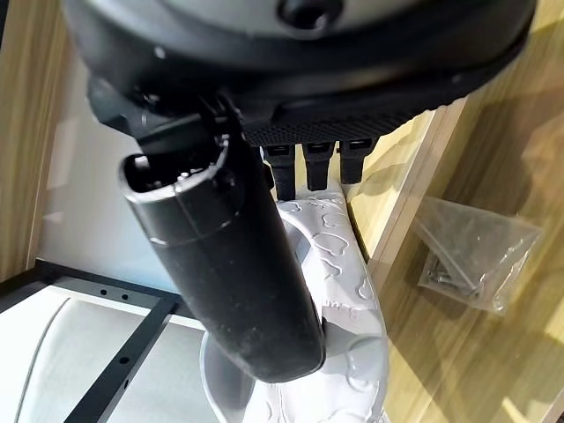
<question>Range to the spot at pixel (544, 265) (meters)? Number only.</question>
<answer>0.193</answer>
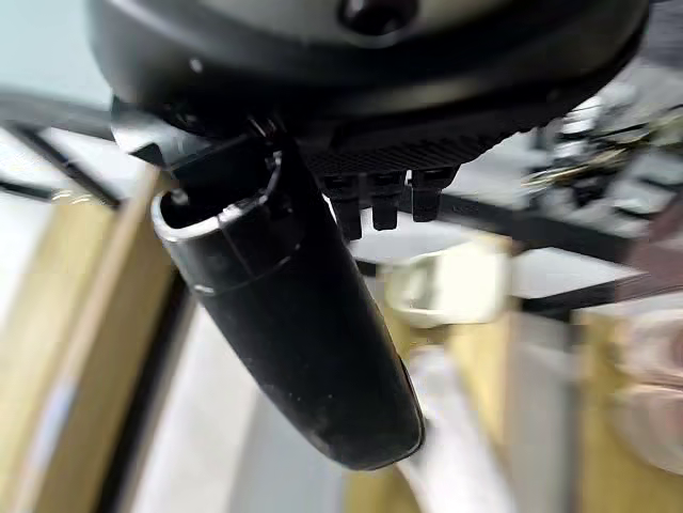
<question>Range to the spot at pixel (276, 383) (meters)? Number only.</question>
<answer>0.075</answer>
